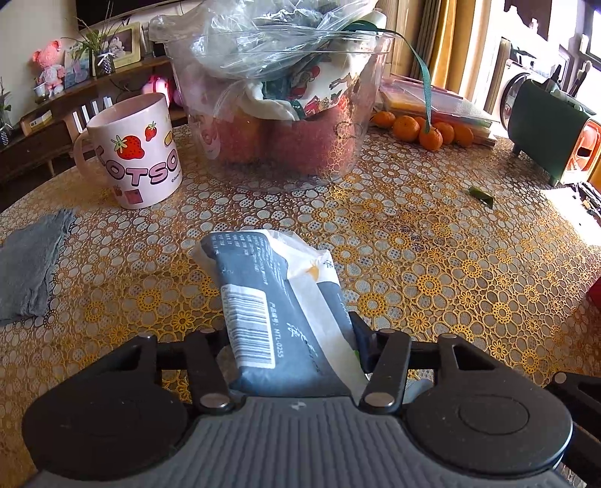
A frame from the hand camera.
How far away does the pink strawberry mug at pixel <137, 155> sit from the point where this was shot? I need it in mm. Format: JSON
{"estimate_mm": 206}
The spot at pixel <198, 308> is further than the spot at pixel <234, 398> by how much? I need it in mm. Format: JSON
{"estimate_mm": 114}
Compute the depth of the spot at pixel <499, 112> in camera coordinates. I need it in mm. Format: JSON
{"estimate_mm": 1297}
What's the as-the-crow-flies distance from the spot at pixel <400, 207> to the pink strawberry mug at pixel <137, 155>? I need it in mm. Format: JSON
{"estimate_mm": 243}
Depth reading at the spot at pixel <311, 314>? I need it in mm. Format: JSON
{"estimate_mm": 117}
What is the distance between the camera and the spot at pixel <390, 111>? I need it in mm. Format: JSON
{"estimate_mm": 362}
